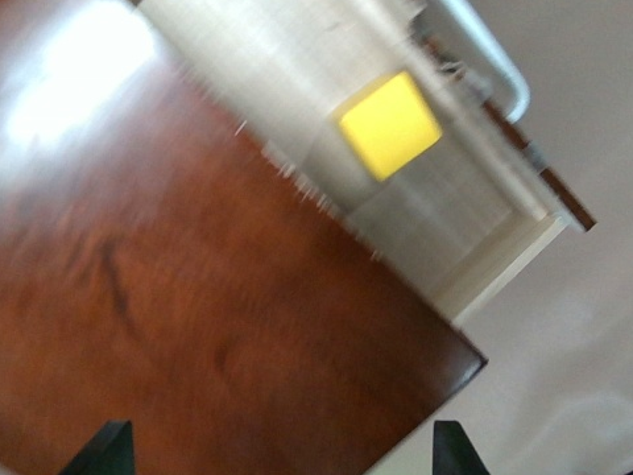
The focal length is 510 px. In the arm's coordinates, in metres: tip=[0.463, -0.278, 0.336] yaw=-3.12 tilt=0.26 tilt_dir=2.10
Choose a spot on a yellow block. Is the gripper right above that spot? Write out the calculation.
Yellow block: at (388, 123)
Spot straight below the gripper: (265, 272)
Error right in the image: about 0.088 m
Error up in the image: about 0.077 m
Image right, in the arm's axes = (cos(yaw), sin(yaw)) = (cos(-3.12), sin(-3.12)) = (-1.000, -0.022)
Image up, in the arm's axes = (-sin(yaw), cos(yaw)) = (0.022, -1.000)
Move = error right * image right + error up * image up = 0.088 * (-1.000, -0.022) + 0.077 * (0.022, -1.000) = (-0.086, -0.079) m
New position = tip + move = (0.463, -0.278) + (-0.086, -0.079) = (0.377, -0.357) m
Distance to move = sqrt((-0.086)^2 + (-0.079)^2) = 0.117 m
Lined up (within 0.02 m)? 0.117 >= 0.02, so no
